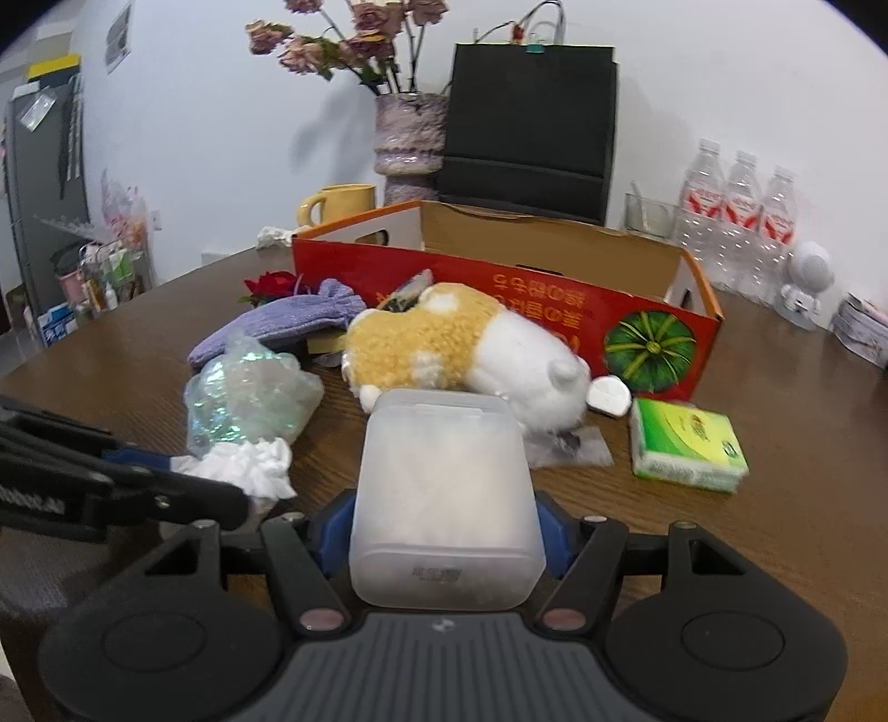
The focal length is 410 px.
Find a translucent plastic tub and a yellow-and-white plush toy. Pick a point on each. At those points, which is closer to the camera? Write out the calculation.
Translucent plastic tub: pixel (445, 532), depth: about 10.8 cm
Yellow-and-white plush toy: pixel (458, 339), depth: about 22.1 cm
Comparison: 10.8 < 22.1
Closer: translucent plastic tub
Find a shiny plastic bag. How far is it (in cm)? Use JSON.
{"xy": [254, 394], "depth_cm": 17.4}
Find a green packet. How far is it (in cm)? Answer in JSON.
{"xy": [682, 445], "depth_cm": 19.1}
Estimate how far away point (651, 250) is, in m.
0.39
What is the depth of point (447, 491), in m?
0.12
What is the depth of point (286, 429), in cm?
18.2
